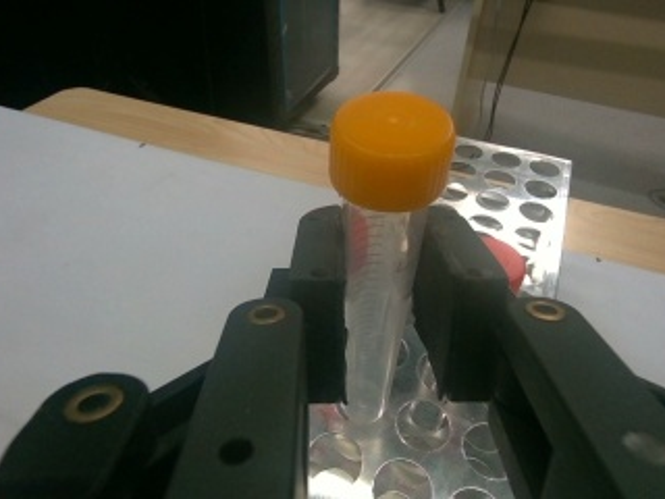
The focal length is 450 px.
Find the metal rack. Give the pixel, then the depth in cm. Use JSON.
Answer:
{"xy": [518, 188], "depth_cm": 26.0}

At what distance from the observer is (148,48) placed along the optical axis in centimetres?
135.0

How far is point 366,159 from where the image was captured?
0.06 meters

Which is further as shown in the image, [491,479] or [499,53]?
[499,53]

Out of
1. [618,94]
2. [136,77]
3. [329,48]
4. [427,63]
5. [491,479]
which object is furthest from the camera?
[427,63]

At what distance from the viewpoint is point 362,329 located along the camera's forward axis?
9.7cm

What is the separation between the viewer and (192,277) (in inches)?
12.12

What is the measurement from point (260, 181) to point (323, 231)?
30.9 cm

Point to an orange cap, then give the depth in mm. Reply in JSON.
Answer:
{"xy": [389, 146], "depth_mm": 62}

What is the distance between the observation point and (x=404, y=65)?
2397 millimetres

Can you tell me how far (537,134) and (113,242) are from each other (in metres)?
1.94

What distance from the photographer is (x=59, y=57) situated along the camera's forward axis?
115.2 centimetres

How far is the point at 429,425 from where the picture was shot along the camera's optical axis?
0.482ft

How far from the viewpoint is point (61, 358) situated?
26.1cm

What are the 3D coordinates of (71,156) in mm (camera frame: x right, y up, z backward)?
(-234, 83, -410)

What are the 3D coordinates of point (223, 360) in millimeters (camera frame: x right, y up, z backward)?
(-15, -15, -62)

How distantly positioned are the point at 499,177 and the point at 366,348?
20.1 cm

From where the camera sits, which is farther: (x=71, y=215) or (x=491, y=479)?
(x=71, y=215)

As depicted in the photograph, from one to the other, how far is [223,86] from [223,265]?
133.7 cm
